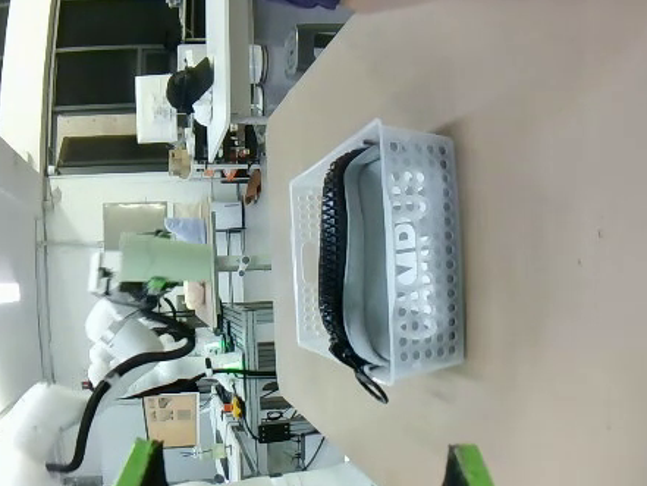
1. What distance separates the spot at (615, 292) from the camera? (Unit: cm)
Roughly 30.6 cm.
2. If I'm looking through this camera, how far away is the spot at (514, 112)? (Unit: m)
Maybe 0.395 m.
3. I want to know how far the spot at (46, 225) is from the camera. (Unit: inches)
Roughly 202.4 in.
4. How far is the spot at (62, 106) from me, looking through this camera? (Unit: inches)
Maybe 191.5 in.
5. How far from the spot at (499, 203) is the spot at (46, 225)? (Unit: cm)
Around 562.1 cm, point to point.
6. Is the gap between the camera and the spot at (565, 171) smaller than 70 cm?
yes
